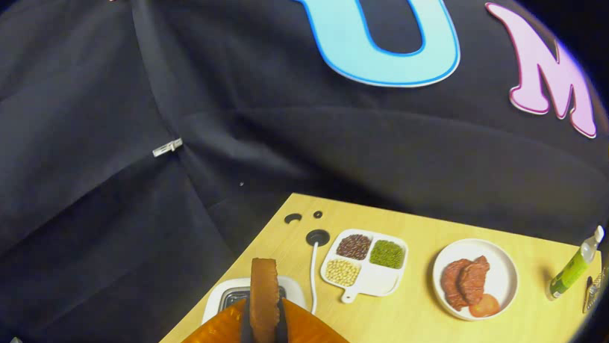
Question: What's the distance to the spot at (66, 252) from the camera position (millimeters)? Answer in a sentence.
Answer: The range from the camera to the spot at (66, 252) is 377mm.

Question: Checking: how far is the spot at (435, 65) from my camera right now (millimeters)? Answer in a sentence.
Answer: The spot at (435, 65) sits 379mm from the camera.

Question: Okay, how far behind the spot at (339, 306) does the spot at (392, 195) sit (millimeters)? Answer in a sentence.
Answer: Behind the spot at (339, 306), at a greater camera distance, sits the spot at (392, 195), by 240mm.

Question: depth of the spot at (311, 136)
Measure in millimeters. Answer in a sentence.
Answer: The z-distance from the camera to the spot at (311, 136) is 615mm.

